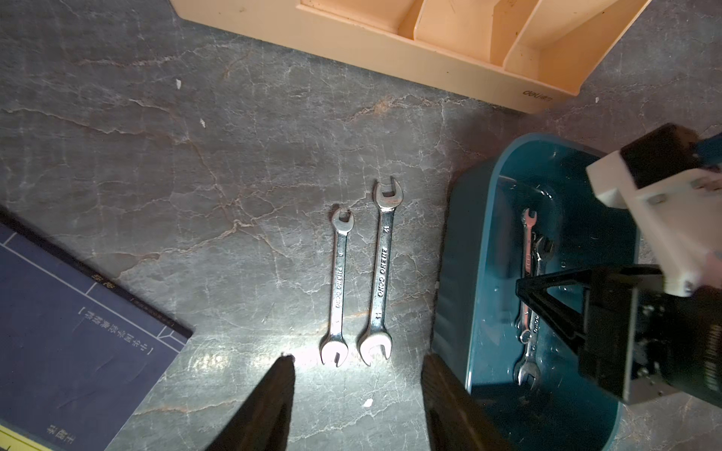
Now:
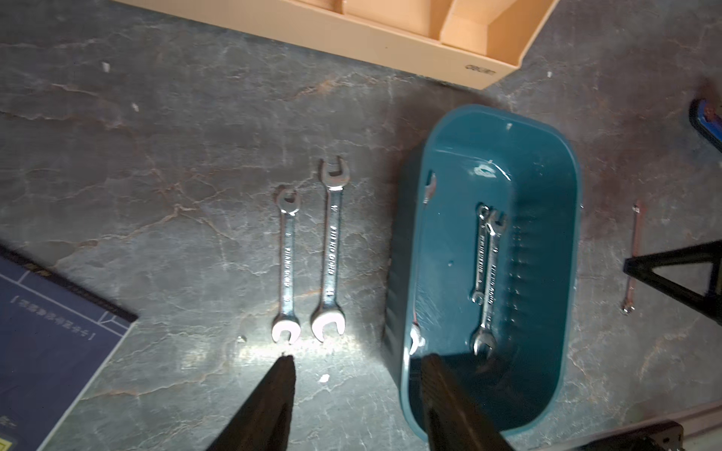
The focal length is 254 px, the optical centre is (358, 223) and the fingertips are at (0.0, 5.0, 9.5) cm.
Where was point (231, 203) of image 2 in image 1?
[287, 220]
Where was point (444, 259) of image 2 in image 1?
[490, 284]
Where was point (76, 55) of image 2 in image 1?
[152, 72]
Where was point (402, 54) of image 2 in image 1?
[461, 79]
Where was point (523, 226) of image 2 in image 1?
[571, 253]
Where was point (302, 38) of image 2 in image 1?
[364, 60]
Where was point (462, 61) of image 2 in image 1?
[522, 87]
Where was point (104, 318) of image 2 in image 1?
[163, 333]
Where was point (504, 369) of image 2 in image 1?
[547, 400]
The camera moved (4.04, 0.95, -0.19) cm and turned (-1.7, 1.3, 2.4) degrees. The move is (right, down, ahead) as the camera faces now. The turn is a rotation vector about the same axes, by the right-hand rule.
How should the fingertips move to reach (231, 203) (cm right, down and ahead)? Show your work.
In image 1: (287, 220)
Lens distortion: small
Without the rotation = (287, 220) rotated by (1.7, -1.3, -2.4) degrees = (280, 216)
Disparity in x = 280 - 231 = 49 px
Pixels from centre = 280 - 358 = -78 px
Depth = (focal length * move right - pixels from centre * move ahead) / disparity = (254 * 4.04 - (-78) * (-0.19)) / 49 = (1026.16 - 14.82) / 49 = 1011.34 / 49 = 20.6 cm
Right of the camera = (x - centre x) * depth / focal length = (231 - 358) * 20.6 / 254 = -10.3 cm
Down from the camera = (y - centre y) * depth / focal length = (203 - 223) * 20.6 / 254 = -1.6 cm
From the fingertips = (right, down, depth) - fingertips = (-10.3, -1.6, 20.6) - (0.0, 5.0, 9.5) = (-10.3, -6.6, 11.1) cm
Between the fingers? no
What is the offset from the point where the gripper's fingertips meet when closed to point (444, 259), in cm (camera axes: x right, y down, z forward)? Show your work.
In image 1: (490, 284)
Lens distortion: small
Without the rotation = (490, 284) rotated by (1.7, -1.3, -2.4) degrees = (484, 270)
Disparity in x = 484 - 444 = 40 px
Pixels from centre = 484 - 358 = 126 px
Depth = (focal length * move right - pixels from centre * move ahead) / disparity = (254 * 4.04 - 126 * (-0.19)) / 40 = (1026.16 - (-23.94)) / 40 = 1050.1 / 40 = 26.3 cm
Right of the camera: about 8.9 cm
Down from the camera: about 3.5 cm
From the fingertips = (right, down, depth) - fingertips = (8.9, 3.5, 26.3) - (0.0, 5.0, 9.5) = (8.9, -1.5, 16.8) cm
Between the fingers? no
